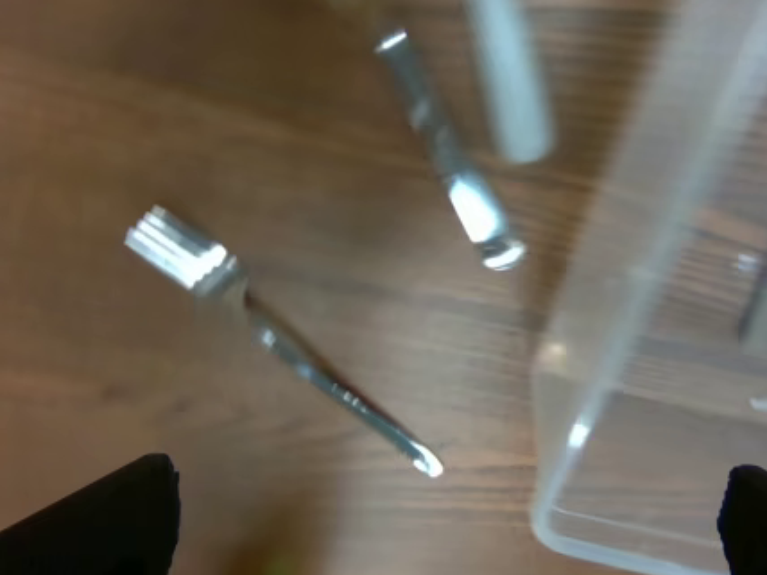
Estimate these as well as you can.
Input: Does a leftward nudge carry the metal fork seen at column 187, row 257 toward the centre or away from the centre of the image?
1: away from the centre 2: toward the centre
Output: 1
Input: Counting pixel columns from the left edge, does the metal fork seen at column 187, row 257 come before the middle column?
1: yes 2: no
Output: 1
